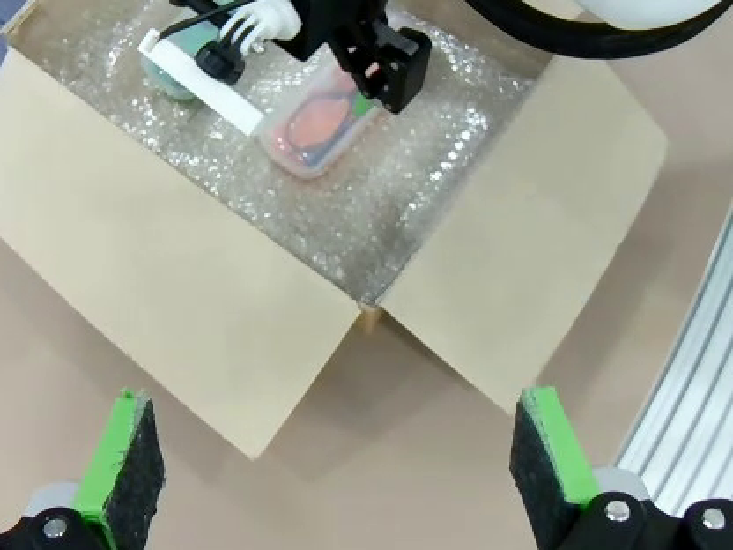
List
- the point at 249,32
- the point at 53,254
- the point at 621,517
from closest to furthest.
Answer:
1. the point at 621,517
2. the point at 249,32
3. the point at 53,254

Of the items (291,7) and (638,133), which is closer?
(291,7)

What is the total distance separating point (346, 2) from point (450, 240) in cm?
15.2

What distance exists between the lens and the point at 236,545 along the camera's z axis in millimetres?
442

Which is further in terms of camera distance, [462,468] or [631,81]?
[631,81]

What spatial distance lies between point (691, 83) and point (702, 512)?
543 millimetres

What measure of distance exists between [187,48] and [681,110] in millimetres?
437

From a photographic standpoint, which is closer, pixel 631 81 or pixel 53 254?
pixel 53 254

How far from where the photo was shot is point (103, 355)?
0.471 meters

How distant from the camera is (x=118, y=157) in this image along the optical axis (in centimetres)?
40.6

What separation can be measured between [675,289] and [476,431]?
0.658 feet

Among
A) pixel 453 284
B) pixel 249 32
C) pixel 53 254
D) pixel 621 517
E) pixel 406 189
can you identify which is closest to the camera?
pixel 621 517

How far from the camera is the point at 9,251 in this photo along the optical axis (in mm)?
489

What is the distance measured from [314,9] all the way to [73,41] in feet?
0.974

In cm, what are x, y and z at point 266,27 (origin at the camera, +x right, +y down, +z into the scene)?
(-4.8, -12.3, 29.9)

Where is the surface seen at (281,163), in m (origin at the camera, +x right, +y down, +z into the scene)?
(-0.066, -0.087, 0.489)

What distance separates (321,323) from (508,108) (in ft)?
0.794

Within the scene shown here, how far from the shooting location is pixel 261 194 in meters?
0.484

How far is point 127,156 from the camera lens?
0.405m

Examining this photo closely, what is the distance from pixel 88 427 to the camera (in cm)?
45.9

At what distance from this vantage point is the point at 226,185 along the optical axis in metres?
0.485

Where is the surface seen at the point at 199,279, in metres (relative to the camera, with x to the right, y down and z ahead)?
(-0.106, 0.003, 0.400)

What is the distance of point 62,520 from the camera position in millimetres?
92
